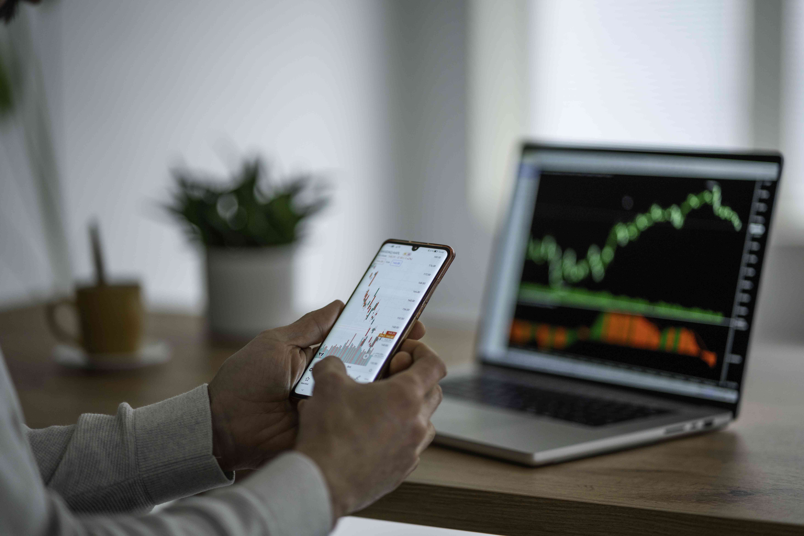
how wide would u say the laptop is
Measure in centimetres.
39.5

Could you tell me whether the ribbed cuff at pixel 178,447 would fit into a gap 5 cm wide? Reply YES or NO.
NO

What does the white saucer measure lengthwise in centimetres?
13.6

